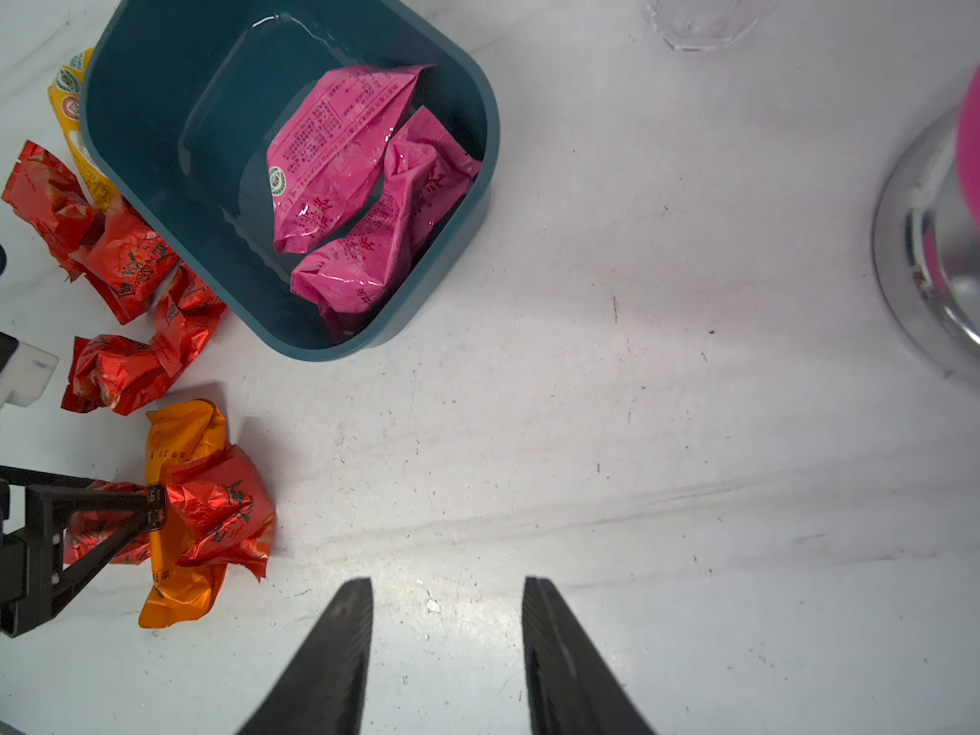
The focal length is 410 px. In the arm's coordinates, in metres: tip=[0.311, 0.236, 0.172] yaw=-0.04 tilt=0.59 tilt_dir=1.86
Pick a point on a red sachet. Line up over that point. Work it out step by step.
Red sachet: at (117, 376)
Spot straight below the gripper: (507, 483)
Offset right in the picture ≈ -0.243 m
Offset up in the picture ≈ 0.057 m
Picture right, in the arm's axes = (cos(yaw), sin(yaw)) = (cos(-0.04), sin(-0.04)) = (0.999, -0.040)
Picture up, in the arm's axes = (-sin(yaw), cos(yaw)) = (0.040, 0.999)
Move = offset right × picture right + offset up × picture up = -0.243 × (0.999, -0.040) + 0.057 × (0.040, 0.999) = (-0.240, 0.067) m
Goal = tip + move = (0.311, 0.236) + (-0.240, 0.067) = (0.071, 0.303) m
Distance to move = √((-0.240)² + 0.067²) = 0.249 m
Lined up before the move (within 0.02 m)? 0.249 ≥ 0.02, so no
